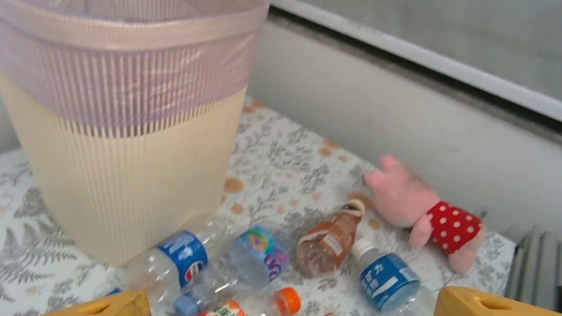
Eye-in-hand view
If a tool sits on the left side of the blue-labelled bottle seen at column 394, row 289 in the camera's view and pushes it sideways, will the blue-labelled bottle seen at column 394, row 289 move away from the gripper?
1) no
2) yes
2
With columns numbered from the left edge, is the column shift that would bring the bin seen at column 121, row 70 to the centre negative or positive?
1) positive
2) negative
1
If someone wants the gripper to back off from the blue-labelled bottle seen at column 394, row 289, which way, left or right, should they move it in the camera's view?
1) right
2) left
2
